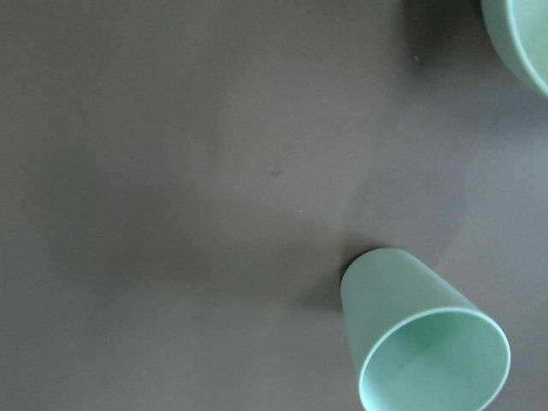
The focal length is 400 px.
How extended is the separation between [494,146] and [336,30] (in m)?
0.121

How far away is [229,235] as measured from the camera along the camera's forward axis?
0.821 feet

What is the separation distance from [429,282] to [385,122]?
0.307ft

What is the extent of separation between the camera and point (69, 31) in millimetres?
203

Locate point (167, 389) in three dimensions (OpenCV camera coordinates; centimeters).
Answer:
(-7.9, 13.6, 29.0)

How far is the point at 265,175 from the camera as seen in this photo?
0.238 meters

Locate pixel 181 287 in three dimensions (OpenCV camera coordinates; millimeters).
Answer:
(-62, 55, 261)

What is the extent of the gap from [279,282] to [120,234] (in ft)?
0.349

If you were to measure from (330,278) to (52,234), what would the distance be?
0.178 meters

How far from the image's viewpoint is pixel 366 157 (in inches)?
9.40

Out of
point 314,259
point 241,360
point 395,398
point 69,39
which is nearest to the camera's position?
point 69,39

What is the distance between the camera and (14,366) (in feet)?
0.898

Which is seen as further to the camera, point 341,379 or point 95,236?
point 341,379

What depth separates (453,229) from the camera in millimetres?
260

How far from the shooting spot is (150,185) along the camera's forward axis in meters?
0.235

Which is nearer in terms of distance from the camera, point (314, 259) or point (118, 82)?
point (118, 82)

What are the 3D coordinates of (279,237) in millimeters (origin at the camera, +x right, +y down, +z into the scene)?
(3, 21, 253)

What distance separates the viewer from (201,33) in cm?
20.8

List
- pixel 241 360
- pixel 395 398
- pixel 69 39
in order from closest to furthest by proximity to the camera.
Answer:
1. pixel 69 39
2. pixel 395 398
3. pixel 241 360

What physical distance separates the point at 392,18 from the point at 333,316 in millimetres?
191

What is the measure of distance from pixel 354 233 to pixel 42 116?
0.641 ft

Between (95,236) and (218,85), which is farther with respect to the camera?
(95,236)

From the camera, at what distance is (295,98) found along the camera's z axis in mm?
223
